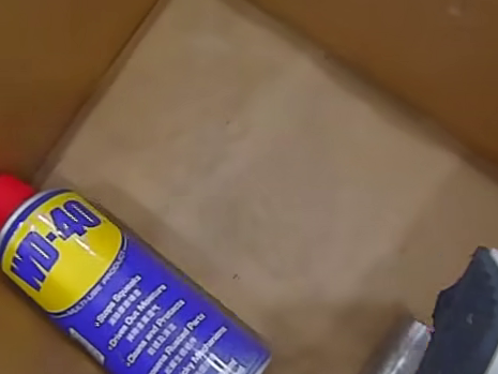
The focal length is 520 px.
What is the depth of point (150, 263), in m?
0.275
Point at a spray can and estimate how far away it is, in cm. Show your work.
Position in the image: (132, 315)
Edges: (73, 339), (151, 250)
Apparent size = √((151 − 73)² + (339 − 250)²) = 118 px
Actual size ≈ 6.2 cm
Depth = focal length × actual size / apparent size = 520 × 6.2 / 118 = 27.3 cm
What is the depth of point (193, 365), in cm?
25.0
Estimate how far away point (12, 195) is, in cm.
29.4
